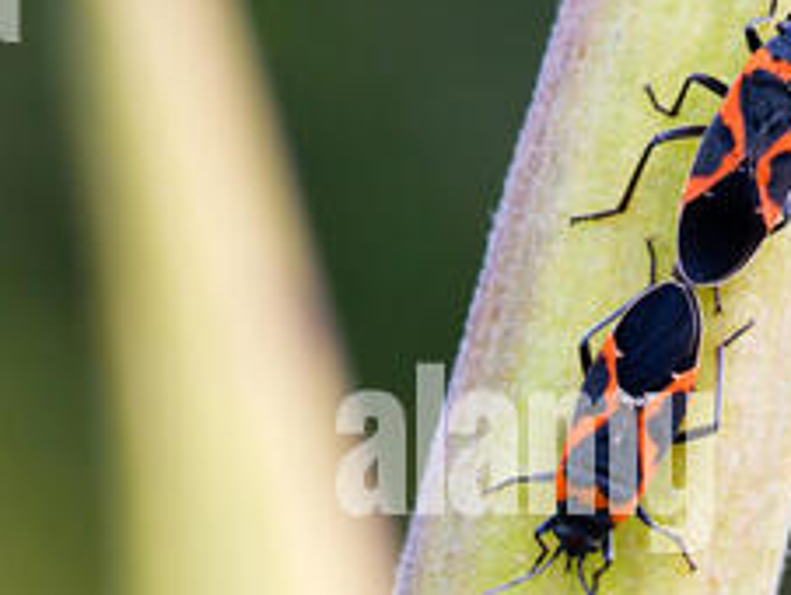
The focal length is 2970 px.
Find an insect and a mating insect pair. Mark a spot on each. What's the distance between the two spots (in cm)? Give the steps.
Insect: at (624, 432), depth ≈ 11.1 cm
Mating insect pair: at (673, 309), depth ≈ 10.4 cm
Gap across the image ≈ 0.4 cm
Depth gap = 11.1 - 10.4 = 0.7 cm
Distance = √(gap across the image² + depth gap²) = √(0.4² + 0.7²) = 0.8 cm
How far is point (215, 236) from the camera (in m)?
0.14
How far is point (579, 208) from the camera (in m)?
0.10
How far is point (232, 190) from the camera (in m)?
0.14
